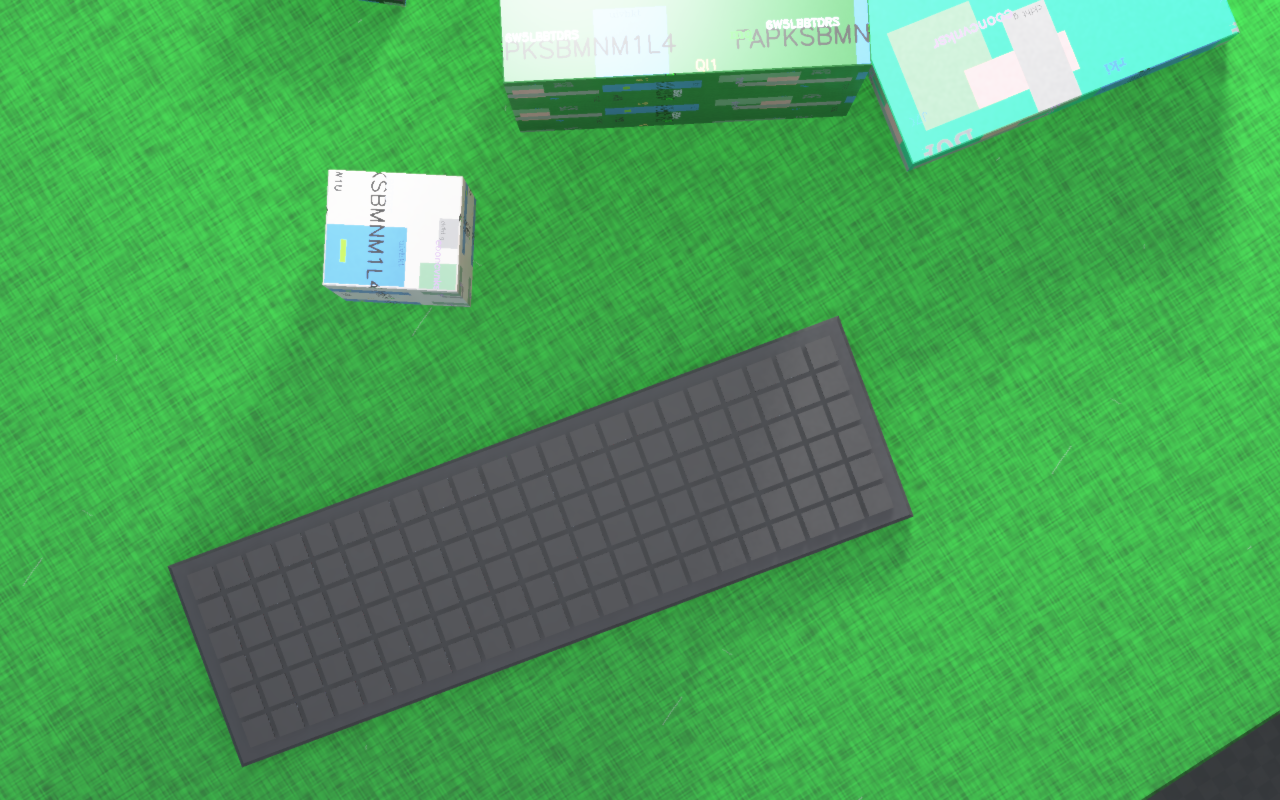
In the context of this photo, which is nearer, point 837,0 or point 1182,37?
point 837,0

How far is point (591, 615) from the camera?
8.662ft

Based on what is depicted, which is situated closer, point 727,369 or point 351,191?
point 351,191

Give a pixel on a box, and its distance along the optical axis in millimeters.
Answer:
(399,238), 2470 millimeters

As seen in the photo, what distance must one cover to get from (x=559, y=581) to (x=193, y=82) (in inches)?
14.87

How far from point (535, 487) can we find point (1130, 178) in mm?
408

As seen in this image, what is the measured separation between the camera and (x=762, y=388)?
2643mm

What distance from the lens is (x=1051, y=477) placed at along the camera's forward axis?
8.722 feet

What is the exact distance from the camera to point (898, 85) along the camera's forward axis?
260.3 cm

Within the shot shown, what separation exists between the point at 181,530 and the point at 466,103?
1.026 ft

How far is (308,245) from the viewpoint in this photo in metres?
2.663

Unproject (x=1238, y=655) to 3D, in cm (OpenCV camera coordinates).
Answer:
(36.4, 15.5, 265.5)

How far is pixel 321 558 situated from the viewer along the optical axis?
2644mm

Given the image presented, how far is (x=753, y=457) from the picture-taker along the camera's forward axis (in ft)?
8.668

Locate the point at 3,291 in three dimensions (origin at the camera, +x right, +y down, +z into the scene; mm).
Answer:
(-388, -66, 2663)

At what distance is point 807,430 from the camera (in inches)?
104.03

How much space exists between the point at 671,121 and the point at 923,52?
159 mm
